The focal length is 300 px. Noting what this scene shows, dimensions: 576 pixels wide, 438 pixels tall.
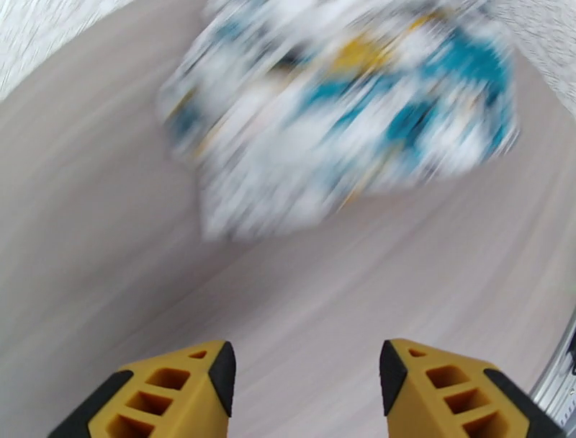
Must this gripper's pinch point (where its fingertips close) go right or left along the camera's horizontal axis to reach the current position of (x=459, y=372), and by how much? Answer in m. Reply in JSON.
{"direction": "right", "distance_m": 0.042}

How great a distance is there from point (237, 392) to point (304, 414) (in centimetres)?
5.1

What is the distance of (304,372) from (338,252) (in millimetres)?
92

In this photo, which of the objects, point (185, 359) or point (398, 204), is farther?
point (398, 204)

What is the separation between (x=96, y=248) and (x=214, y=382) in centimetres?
18.6

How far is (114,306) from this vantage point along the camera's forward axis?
0.186m

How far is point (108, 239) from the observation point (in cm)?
20.1

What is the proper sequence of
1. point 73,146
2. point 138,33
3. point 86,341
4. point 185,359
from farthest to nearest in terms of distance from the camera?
point 138,33 → point 73,146 → point 86,341 → point 185,359

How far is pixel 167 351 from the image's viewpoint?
18.3cm

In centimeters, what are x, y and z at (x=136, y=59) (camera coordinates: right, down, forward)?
(-17.6, -17.0, 26.2)

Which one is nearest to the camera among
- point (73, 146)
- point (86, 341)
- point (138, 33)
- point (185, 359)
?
point (185, 359)

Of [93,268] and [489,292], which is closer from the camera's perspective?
[93,268]

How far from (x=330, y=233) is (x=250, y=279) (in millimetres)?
69

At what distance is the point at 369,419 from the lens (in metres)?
0.184

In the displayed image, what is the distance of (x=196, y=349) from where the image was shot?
3.17 inches

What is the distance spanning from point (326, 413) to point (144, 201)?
0.693 feet

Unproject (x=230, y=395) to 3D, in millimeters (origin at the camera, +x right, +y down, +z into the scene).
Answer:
(-22, 61, 86)

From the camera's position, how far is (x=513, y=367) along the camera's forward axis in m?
0.207

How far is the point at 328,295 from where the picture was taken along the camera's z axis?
0.694ft

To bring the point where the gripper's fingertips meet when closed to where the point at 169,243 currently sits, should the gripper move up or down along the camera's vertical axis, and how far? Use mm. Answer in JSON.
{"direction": "up", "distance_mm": 28}

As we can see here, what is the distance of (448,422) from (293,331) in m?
0.164

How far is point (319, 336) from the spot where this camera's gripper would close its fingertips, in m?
0.118

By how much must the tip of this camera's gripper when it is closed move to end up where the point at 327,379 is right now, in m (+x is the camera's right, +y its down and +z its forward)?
(0.020, 0.069, 0.102)

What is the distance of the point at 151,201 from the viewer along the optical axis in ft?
0.709

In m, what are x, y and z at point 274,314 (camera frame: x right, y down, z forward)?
(-0.015, 0.069, 0.203)

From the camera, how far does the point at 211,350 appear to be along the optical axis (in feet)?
0.262

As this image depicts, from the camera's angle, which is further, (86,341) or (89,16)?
(89,16)
